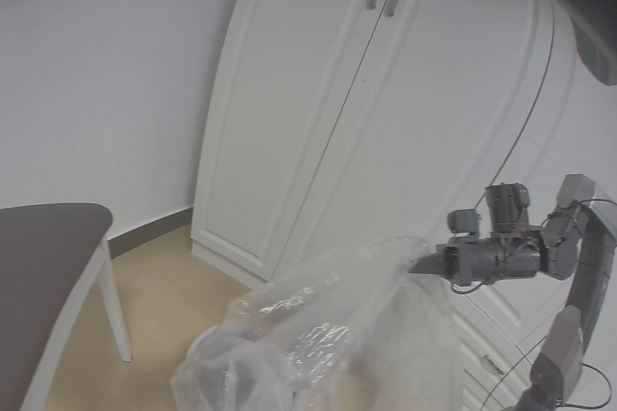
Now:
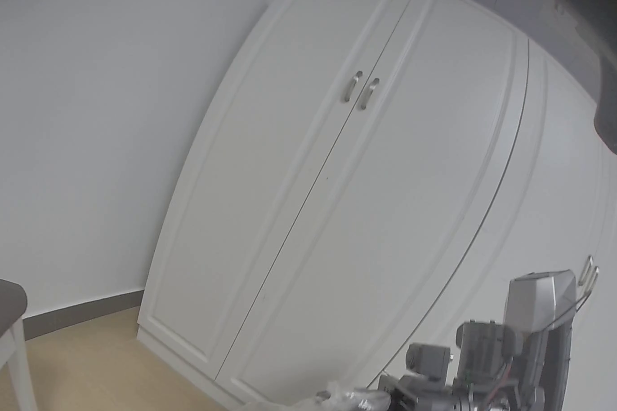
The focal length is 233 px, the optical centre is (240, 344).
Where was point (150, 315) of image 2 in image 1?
[203, 228]
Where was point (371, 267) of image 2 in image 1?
[415, 164]
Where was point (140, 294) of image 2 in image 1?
[189, 212]
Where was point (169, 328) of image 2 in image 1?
[223, 237]
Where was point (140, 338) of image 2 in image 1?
[195, 252]
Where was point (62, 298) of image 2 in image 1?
[117, 227]
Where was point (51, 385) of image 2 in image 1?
[123, 303]
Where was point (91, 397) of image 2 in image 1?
[161, 307]
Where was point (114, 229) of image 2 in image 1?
[155, 153]
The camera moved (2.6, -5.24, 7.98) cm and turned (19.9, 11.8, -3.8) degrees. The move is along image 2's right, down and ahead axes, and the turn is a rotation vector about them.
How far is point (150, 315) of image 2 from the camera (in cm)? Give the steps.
Same point in image 1: (203, 228)
Lens distortion: too large to triangulate
Estimated depth ≈ 84.7 cm
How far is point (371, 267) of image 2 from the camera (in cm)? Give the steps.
Same point in image 1: (415, 164)
Lens distortion: too large to triangulate
Estimated depth ≈ 49.8 cm
